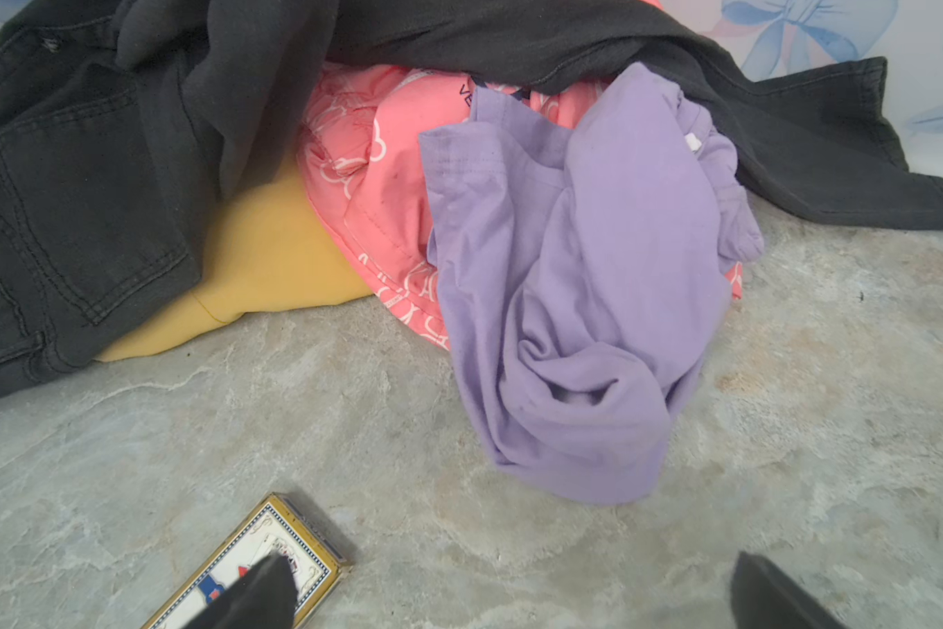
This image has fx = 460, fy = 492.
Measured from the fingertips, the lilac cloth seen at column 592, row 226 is 21.1cm away.
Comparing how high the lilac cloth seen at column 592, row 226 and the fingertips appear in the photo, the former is higher.
